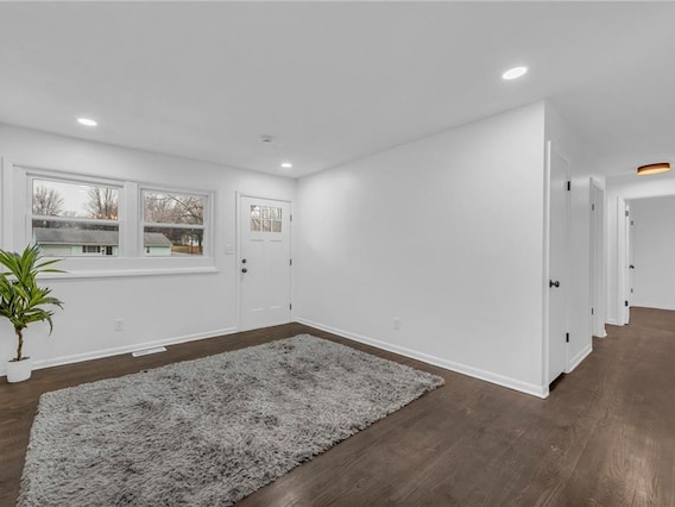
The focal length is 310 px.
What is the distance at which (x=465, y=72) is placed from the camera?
87.0 inches

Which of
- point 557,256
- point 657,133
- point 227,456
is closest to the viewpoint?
point 227,456

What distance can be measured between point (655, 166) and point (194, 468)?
254 inches

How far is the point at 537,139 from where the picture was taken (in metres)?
2.66

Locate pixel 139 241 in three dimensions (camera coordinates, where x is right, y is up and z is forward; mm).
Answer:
(-2466, 156, 3773)

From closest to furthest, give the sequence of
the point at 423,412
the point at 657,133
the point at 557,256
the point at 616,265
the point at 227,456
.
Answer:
the point at 227,456 < the point at 423,412 < the point at 557,256 < the point at 657,133 < the point at 616,265

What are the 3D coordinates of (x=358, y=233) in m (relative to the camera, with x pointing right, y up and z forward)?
(0.27, 0.27, 4.27)

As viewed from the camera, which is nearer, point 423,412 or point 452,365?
point 423,412

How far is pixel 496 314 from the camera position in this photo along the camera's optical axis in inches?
116

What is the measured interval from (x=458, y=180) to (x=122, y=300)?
3976 mm

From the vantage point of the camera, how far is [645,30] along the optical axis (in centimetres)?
185

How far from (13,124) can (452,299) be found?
15.4 feet

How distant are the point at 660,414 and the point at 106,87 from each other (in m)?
4.89

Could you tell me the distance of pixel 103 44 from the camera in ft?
5.97

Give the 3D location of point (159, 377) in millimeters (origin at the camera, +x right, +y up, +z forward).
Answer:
(-1670, -1164, 2853)

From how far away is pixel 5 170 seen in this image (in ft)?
9.49

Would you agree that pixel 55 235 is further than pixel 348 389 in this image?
Yes

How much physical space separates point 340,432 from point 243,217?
3.42m

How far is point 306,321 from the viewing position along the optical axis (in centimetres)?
514

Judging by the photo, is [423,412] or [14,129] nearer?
[423,412]

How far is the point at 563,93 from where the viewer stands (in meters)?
2.56

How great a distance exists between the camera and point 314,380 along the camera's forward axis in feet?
9.47

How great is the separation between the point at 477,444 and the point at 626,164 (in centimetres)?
487
